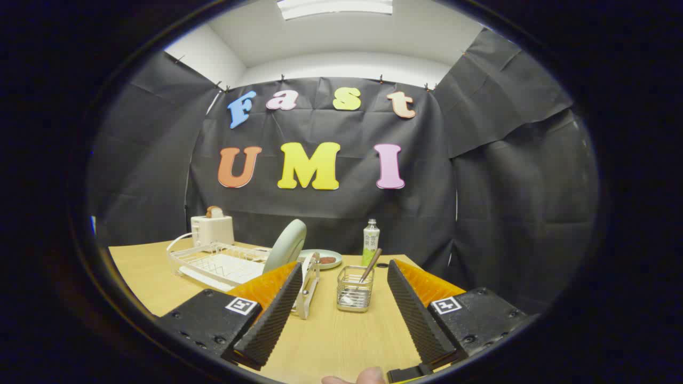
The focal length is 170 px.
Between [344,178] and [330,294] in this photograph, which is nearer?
[330,294]

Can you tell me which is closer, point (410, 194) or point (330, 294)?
point (330, 294)

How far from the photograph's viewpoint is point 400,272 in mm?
116

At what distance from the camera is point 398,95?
3.426ft

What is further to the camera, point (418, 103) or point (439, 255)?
point (418, 103)

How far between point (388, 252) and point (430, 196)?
0.44 meters

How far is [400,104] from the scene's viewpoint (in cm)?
103.3

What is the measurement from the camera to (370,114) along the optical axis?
3.351ft

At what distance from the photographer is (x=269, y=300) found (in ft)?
0.25

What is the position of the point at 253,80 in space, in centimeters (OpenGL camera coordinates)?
(-81.7, 115.8, -98.0)

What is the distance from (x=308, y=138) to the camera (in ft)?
3.14

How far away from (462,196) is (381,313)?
0.89 meters

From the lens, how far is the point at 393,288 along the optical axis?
0.396 feet

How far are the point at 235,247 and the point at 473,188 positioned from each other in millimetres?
1151

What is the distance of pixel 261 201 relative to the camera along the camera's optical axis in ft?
2.95

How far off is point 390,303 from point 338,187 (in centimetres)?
73.7

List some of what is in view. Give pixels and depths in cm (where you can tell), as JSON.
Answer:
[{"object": "small wire basket", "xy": [354, 289]}, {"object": "white wire dish rack", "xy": [219, 264]}, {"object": "spoon", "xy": [370, 266], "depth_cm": 36.2}, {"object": "white toaster", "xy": [213, 230], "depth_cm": 55.5}, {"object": "plate", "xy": [287, 246]}, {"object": "green bottle", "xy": [370, 243], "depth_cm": 60.5}]

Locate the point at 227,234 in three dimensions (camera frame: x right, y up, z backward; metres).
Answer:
(-0.571, -0.212, -0.660)
